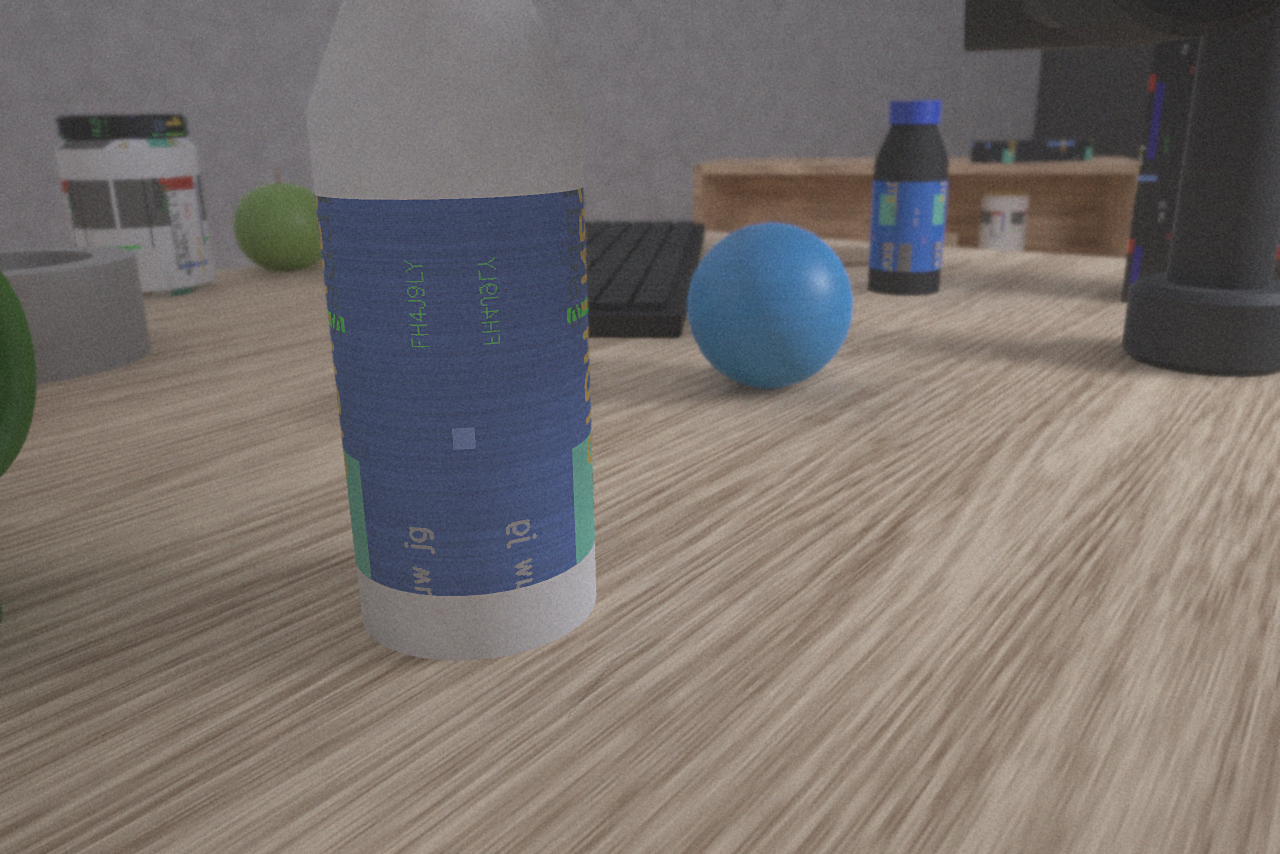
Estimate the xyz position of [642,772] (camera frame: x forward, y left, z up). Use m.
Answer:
(0.170, 0.000, -0.060)

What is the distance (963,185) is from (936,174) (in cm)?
135.8

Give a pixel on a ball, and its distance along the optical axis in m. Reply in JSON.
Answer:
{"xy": [770, 305], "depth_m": 0.368}

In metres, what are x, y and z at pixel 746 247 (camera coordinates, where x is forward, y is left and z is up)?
(0.376, -0.041, 0.069)

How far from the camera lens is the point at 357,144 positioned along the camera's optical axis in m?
0.18

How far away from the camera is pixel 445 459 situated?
0.630 feet

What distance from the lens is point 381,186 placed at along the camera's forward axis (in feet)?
0.58

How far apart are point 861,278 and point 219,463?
46.8 cm

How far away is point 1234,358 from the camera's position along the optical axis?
407mm

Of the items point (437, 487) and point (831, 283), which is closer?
point (437, 487)

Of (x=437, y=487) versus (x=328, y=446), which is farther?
(x=328, y=446)

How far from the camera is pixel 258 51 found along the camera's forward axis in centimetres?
275.1

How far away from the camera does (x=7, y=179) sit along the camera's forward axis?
8.368 ft

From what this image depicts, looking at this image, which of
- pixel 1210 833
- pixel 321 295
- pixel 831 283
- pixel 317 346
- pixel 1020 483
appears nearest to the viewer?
pixel 1210 833

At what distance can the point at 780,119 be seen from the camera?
11.899 ft

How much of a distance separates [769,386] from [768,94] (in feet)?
11.23

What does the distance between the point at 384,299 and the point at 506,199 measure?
0.03 metres

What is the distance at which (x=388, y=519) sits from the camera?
7.86 inches
